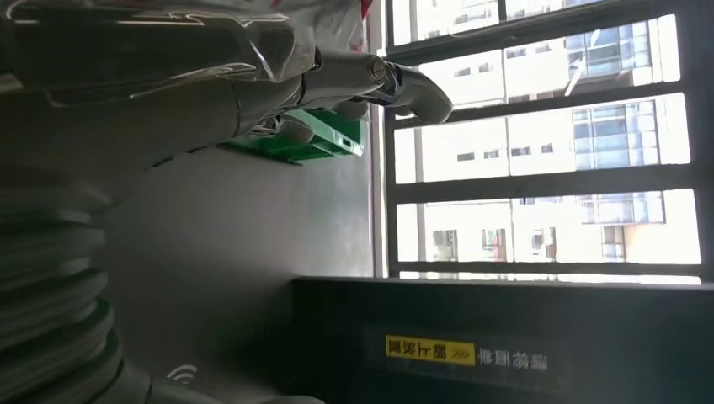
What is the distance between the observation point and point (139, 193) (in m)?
0.254

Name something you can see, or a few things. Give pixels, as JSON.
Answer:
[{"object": "green box", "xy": [316, 141]}]
